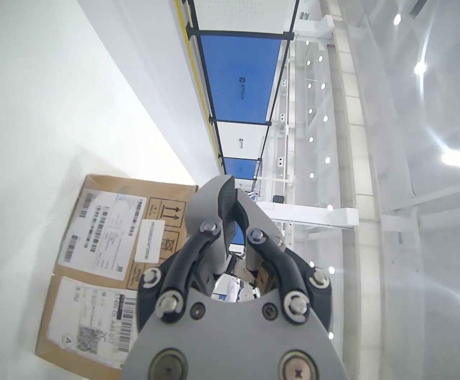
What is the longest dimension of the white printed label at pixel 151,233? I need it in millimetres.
Approx. 50mm.

